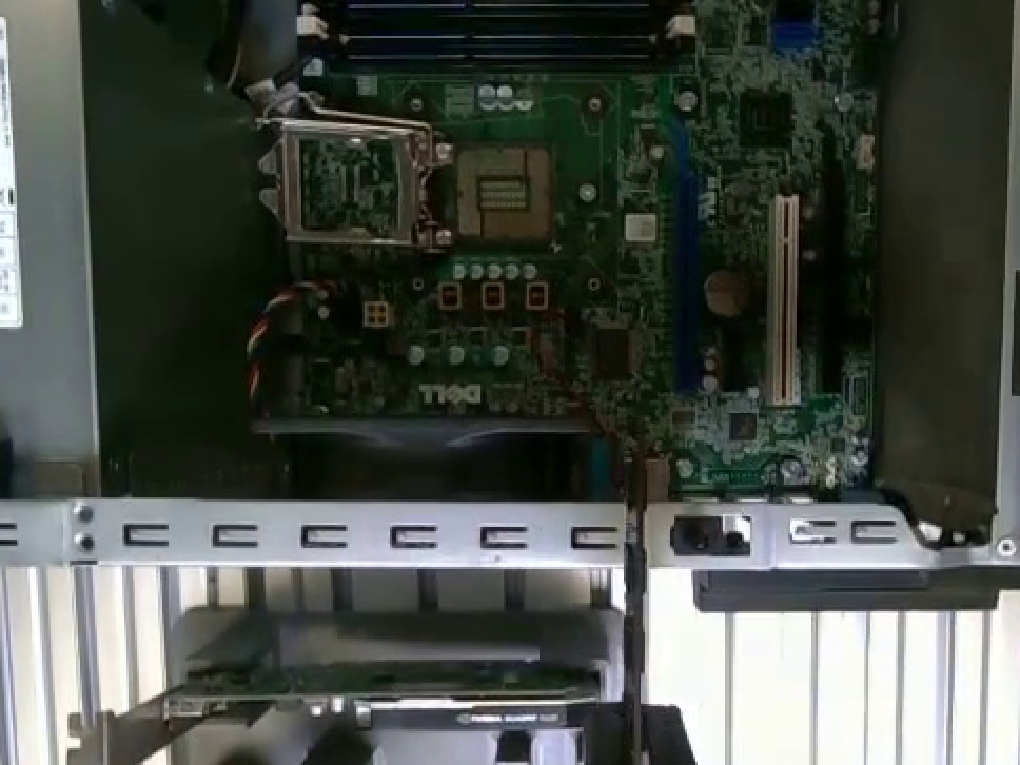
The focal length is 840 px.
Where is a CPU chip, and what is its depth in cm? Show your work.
Position in the image: (504, 184)
Edges: (458, 193), (551, 193)
Apparent size = 551 - 458 = 93 px
Real size: about 3.9 cm
Distance from the camera = focal length * real size / apparent size = 840 * 3.9 / 93 = 35.2 cm
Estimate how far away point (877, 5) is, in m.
0.339
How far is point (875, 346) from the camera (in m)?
0.358
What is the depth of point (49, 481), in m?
0.218
